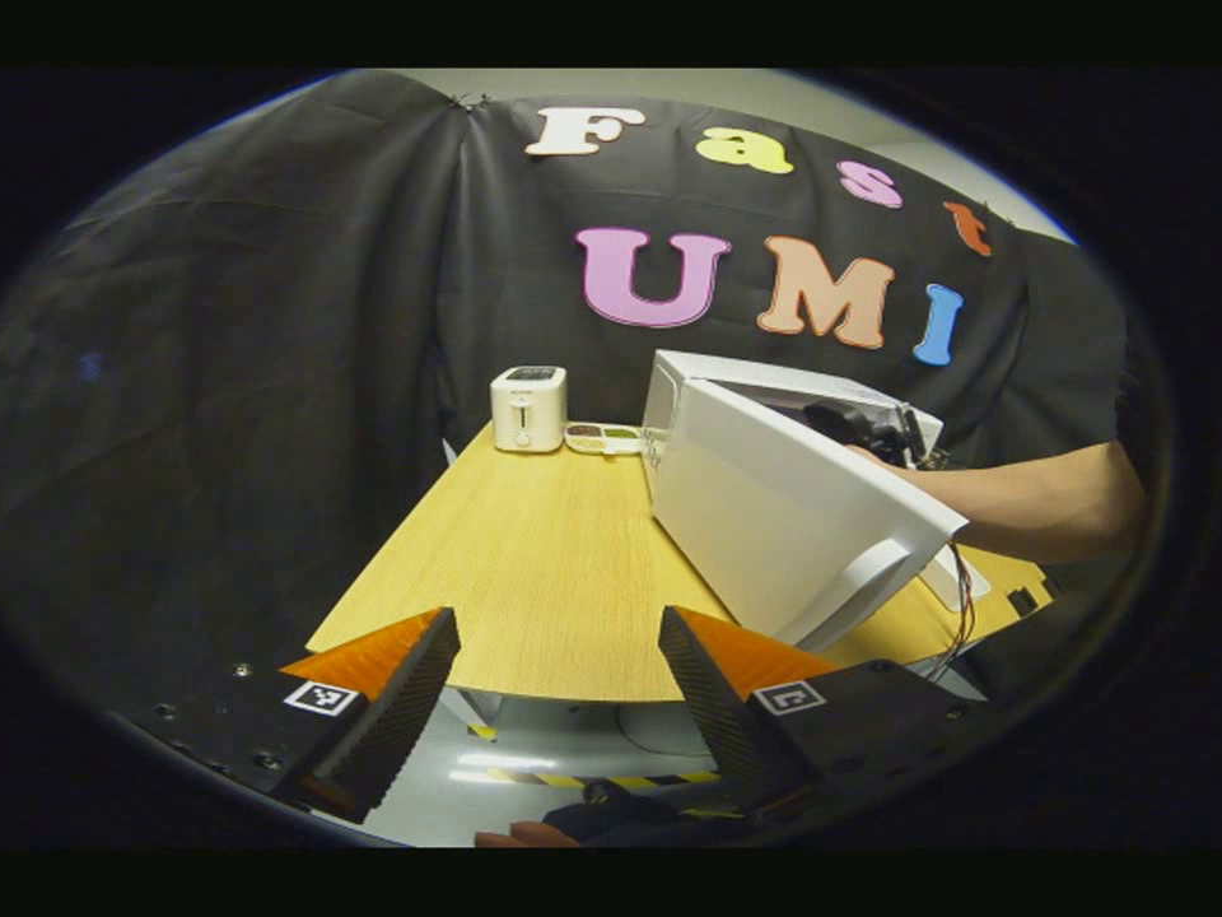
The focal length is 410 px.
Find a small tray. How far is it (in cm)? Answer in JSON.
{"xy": [603, 438], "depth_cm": 81.5}
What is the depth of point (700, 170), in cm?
57.0
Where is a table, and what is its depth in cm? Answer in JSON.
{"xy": [533, 573], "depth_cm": 41.8}
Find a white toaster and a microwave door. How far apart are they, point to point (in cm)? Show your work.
White toaster: pixel (528, 408), depth ~ 68.9 cm
Microwave door: pixel (788, 510), depth ~ 27.2 cm
Offset in the image plane ~ 27.1 cm
Depth offset = 68.9 - 27.2 = 41.7 cm
Straight-line distance = sqrt(offset in the image plane**2 + depth offset**2) = sqrt(27.1**2 + 41.7**2) = 49.7 cm
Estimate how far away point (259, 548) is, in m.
0.492
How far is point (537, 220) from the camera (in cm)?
68.6
